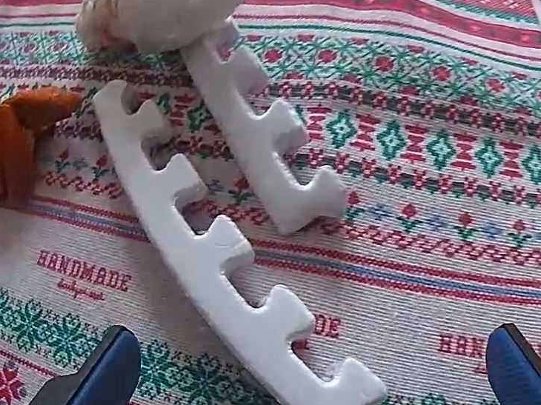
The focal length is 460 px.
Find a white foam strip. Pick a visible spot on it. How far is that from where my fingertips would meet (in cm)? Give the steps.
Where the fingertips would meet: at (319, 334), depth ≈ 12.9 cm
White foam strip: at (260, 334), depth ≈ 12.1 cm
Forward = object depth - fingertip depth = 12.1 - 12.9 = -0.8 cm
Right of the fingertips ≈ -1.6 cm
Down from the fingertips ≈ -0.2 cm
Total distance = sqrt(forward^2 + right^2 + down^2) = sqrt((-0.8)^2 + (-1.6)^2 + (-0.2)^2) = 1.8 cm
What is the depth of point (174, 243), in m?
0.13
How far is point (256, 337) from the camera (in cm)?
12.0
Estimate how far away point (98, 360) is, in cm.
9.3
